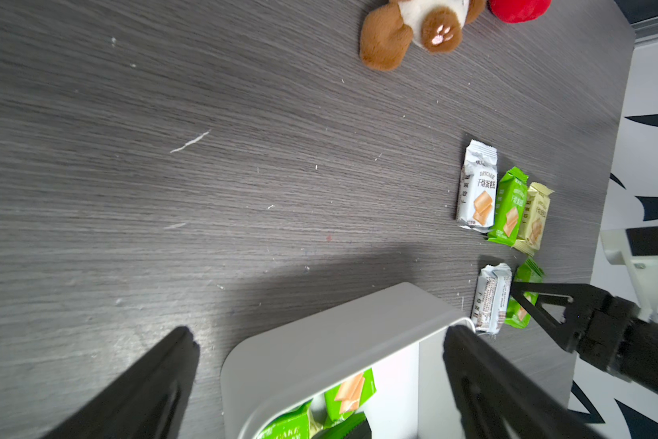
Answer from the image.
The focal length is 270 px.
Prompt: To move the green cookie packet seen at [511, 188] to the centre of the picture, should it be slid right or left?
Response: left

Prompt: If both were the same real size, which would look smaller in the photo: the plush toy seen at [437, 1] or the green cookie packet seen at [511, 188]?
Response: the green cookie packet

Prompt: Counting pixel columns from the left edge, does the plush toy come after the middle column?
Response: yes

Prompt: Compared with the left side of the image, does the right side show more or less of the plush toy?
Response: more

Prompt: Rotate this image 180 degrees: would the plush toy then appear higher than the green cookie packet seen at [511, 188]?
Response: no

